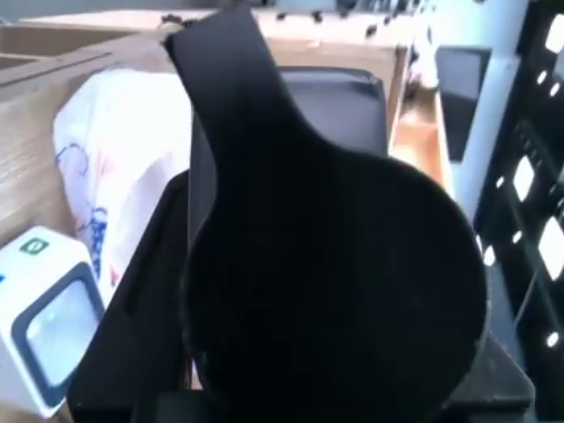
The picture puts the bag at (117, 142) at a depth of 341 millimetres.
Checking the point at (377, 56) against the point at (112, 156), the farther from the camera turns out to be the point at (377, 56).
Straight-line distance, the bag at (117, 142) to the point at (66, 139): 43 millimetres.
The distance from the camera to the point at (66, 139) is 338 millimetres.
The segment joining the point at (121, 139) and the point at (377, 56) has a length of 565 millimetres.
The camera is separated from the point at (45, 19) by 981 millimetres.
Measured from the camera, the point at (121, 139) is 341 millimetres away.
